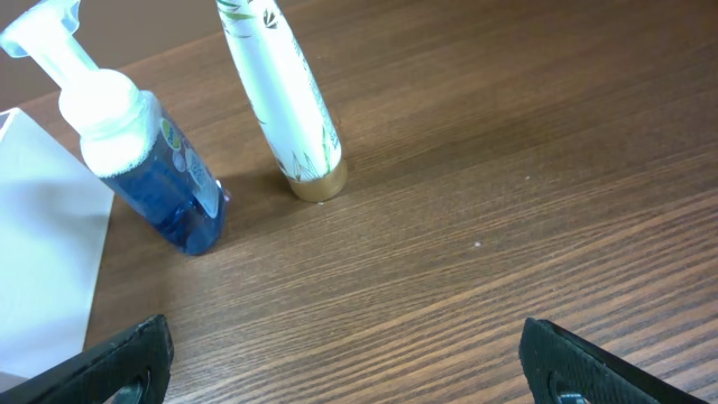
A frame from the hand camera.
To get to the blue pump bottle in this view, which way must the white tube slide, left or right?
left

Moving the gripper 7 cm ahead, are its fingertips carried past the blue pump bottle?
no

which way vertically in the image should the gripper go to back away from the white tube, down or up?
down

